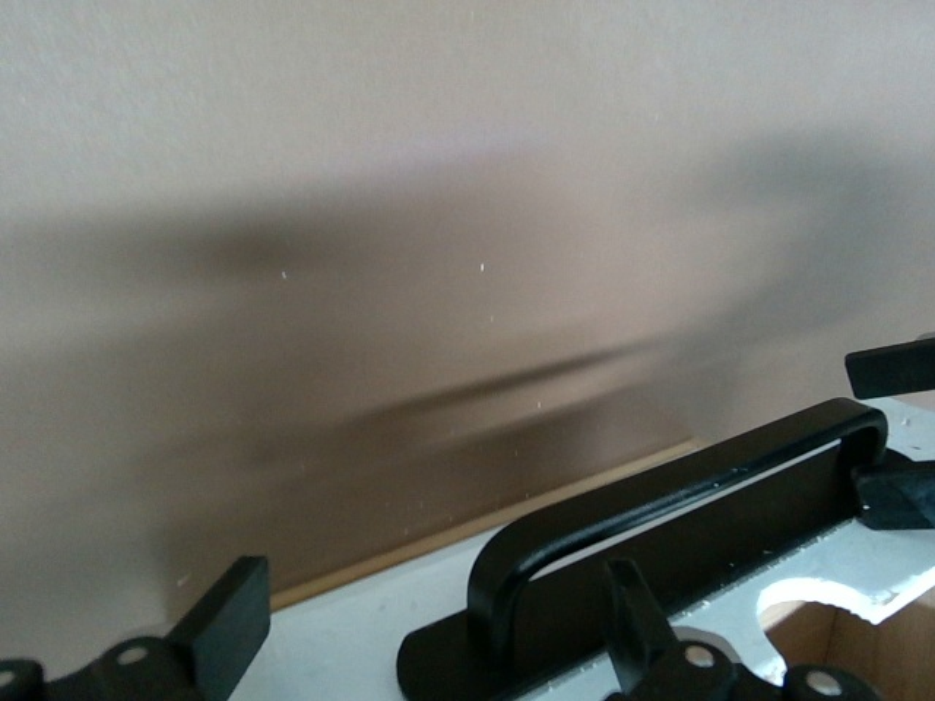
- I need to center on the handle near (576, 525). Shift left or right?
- Pretty sure it's right.
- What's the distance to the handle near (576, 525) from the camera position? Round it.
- Depth: 6 in.
